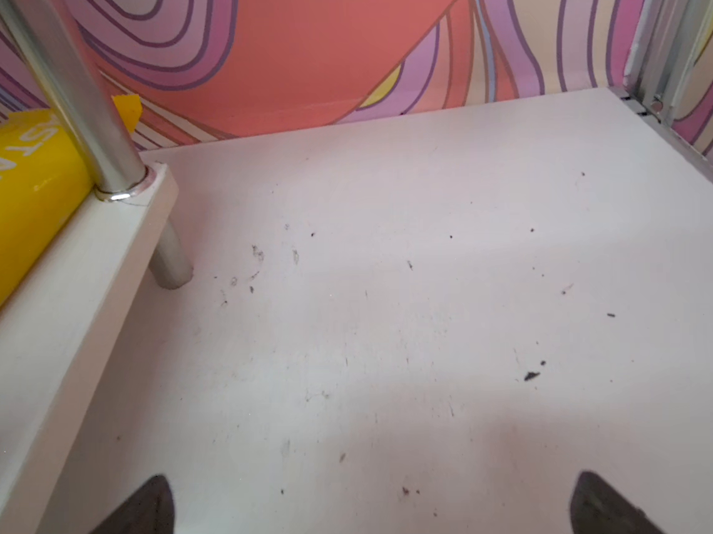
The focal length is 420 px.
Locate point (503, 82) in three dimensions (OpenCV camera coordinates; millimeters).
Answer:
(143, -168, 403)

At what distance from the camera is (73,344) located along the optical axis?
15.6cm

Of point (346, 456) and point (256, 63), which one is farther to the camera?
point (256, 63)

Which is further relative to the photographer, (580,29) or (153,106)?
(153,106)

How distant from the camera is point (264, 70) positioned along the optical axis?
0.39 m

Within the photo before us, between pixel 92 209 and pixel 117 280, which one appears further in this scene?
pixel 92 209

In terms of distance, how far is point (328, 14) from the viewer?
36.4 cm

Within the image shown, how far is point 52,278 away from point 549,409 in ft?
0.73

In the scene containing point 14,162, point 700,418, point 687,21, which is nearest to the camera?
point 700,418

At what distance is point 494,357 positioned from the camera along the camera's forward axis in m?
0.20

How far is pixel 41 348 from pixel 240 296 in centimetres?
10.9

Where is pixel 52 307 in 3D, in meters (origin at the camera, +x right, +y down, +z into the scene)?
(-0.122, 0.015, 0.172)

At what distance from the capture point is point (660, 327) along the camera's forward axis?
204 millimetres

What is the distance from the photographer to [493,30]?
1.224 feet

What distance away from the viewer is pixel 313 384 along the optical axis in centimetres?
20.7

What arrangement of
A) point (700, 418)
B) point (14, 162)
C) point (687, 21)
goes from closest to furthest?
point (700, 418) < point (14, 162) < point (687, 21)

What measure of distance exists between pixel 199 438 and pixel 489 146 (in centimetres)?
27.5

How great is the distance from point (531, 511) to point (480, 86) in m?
0.36

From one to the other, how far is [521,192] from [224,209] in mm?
216

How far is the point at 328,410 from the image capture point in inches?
7.77

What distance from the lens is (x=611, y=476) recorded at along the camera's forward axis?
0.16m

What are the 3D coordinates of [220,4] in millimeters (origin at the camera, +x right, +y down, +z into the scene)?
(-117, -211, 358)

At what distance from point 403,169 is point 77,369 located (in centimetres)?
24.1
